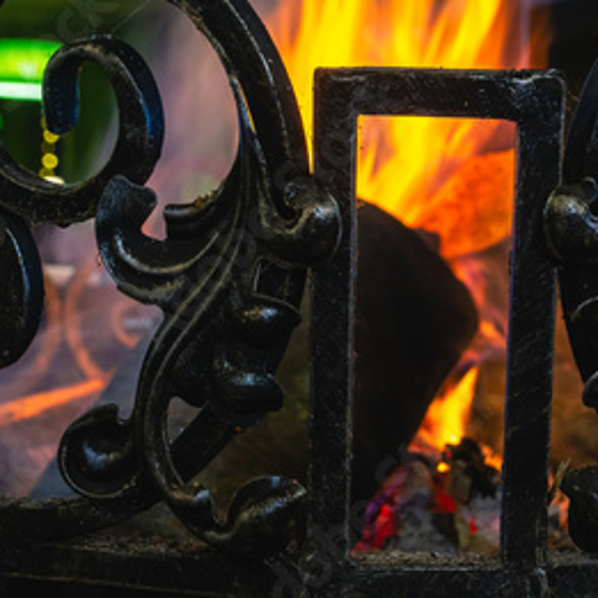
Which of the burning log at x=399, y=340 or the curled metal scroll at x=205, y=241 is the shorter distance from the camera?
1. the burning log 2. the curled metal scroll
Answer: 2.
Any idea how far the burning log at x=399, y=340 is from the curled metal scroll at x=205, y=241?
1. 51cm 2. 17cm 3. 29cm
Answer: 3.
